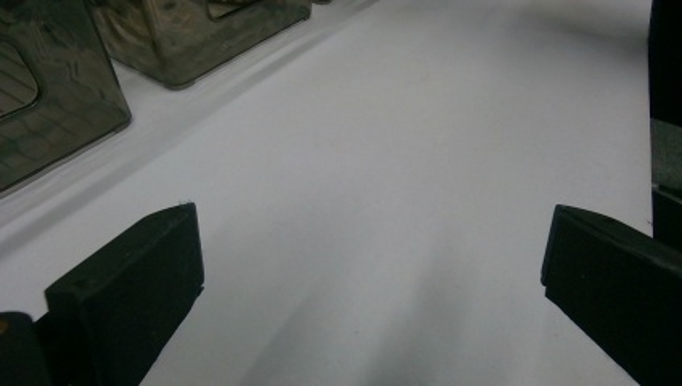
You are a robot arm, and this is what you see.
Q1. Compute the depth of the point at (608, 198) in camera coordinates. Answer in inches. Format: JSON
A1. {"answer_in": 7.5}

Q2. Which one's further back, the point at (188, 118) or the point at (380, 332)? Format: JSON
A2. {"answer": "point at (188, 118)"}

Q3. the point at (383, 232) vs the point at (232, 79), which is further away
Format: JSON
A3. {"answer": "point at (232, 79)"}

Q4. Give me the range from the camera to the point at (583, 81). Answer in inches. Format: JSON
A4. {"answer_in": 10.6}

Q5. Checking: how far is the point at (465, 349) from my camera right now? Answer in inches. Format: JSON
A5. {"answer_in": 5.2}

Q6. Determine the distance from the point at (188, 118) to the point at (232, 79). Answer in inches. Format: JSON
A6. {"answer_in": 1.8}

Q7. distance from the point at (465, 349) to the point at (383, 232)? Answer in inches. Format: JSON
A7. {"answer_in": 2.3}

